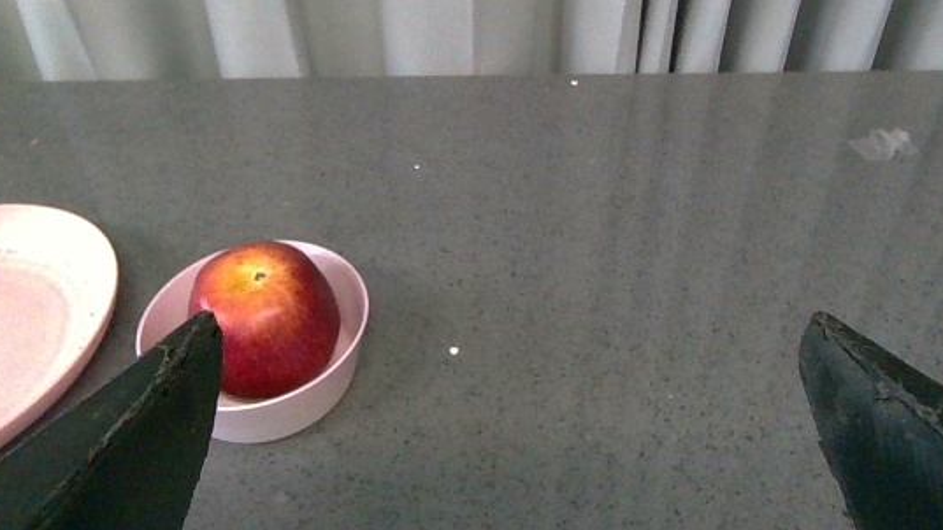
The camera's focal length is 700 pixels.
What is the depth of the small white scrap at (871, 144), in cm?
61.4
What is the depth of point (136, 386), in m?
0.08
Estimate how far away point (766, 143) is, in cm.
61.2
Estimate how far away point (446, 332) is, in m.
0.42
